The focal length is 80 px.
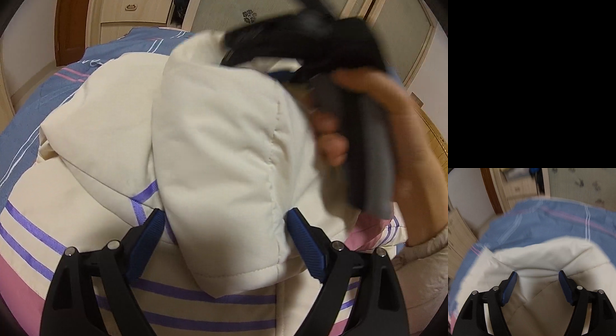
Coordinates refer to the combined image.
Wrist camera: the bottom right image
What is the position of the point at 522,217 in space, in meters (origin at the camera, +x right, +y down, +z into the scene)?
(-0.054, -0.184, 0.395)

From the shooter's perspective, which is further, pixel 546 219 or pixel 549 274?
pixel 546 219

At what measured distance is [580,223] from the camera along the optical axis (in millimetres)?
298

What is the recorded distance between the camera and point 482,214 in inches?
57.80

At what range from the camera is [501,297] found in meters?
0.065

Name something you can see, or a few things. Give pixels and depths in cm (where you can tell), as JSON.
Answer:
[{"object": "jacket", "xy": [539, 257]}, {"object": "blue sheet", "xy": [552, 222], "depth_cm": 32.0}, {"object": "pale cabinet", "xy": [450, 240]}]

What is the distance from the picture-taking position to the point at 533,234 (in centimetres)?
28.8

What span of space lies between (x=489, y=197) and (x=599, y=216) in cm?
216.1

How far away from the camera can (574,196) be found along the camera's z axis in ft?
1.842

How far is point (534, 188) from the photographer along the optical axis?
0.683 meters

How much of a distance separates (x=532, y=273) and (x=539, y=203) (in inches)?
20.33

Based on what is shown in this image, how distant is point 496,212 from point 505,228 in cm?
186.8

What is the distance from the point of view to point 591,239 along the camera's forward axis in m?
0.232

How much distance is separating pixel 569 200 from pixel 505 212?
846mm

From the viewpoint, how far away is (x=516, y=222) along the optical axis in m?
0.379

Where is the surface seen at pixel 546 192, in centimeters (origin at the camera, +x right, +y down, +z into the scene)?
(13.5, -60.7, 63.3)

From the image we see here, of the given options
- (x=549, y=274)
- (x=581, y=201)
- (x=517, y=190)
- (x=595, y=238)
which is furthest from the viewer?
(x=517, y=190)
